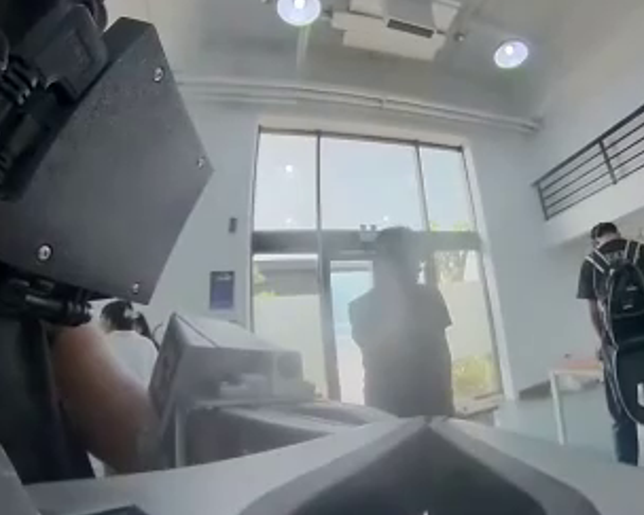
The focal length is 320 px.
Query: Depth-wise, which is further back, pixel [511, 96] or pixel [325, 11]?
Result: pixel [511, 96]
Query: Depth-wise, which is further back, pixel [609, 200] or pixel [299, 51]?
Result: pixel [299, 51]
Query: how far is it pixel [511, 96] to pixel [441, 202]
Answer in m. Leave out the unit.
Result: 3.34
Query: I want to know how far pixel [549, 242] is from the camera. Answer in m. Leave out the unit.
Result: 5.20
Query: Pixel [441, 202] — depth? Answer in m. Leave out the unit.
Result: 5.80
